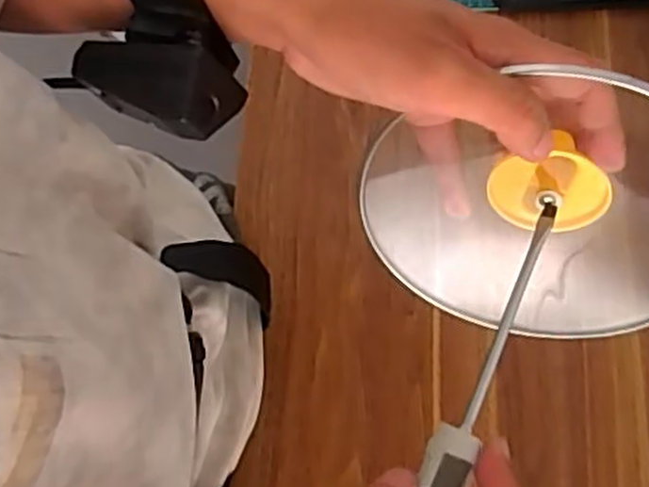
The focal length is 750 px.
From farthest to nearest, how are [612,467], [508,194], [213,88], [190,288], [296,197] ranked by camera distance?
[296,197]
[612,467]
[190,288]
[508,194]
[213,88]

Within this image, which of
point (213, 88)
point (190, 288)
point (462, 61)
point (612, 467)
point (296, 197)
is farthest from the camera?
point (296, 197)

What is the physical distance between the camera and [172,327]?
14.79 inches

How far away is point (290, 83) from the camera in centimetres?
70.3

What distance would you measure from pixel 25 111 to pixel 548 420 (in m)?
0.465

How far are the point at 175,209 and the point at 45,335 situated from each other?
0.937 ft

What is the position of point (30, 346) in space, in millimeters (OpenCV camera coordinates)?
(-101, 34, 287)

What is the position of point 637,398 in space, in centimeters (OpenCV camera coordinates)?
(25.6, 12.6, 60.7)

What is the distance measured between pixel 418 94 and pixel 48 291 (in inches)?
6.56

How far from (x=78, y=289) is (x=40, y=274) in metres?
0.021

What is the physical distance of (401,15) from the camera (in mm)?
256

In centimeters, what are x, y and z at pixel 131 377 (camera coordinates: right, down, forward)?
(-7.7, 5.3, 33.3)

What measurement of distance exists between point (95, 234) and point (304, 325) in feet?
1.009

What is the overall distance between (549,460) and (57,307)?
0.427m

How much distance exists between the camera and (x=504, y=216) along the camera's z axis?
0.344 meters

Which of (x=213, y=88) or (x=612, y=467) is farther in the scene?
(x=612, y=467)

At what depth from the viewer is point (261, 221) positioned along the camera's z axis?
2.209 ft

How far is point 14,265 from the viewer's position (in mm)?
307

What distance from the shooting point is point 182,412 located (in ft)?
1.198

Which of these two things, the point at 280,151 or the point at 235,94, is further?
the point at 280,151

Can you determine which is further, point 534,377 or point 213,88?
point 534,377

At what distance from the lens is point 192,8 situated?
0.969ft

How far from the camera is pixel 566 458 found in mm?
601
